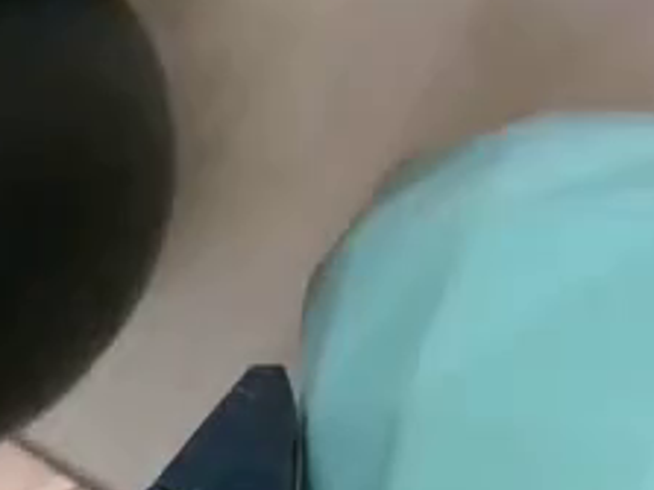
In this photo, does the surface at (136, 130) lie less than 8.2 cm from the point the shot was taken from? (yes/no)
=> no
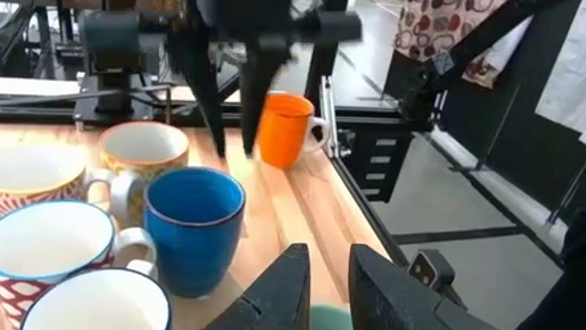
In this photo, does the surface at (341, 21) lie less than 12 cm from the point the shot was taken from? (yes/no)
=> no
